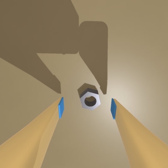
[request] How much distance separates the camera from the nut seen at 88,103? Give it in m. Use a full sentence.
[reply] Seen from the camera, the nut seen at 88,103 lies at a depth of 0.160 m.
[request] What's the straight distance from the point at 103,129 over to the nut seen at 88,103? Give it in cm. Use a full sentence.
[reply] The nut seen at 88,103 lies at a distance from the point at 103,129 of about 5.8 cm.
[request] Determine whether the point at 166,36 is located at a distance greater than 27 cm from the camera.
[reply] No.
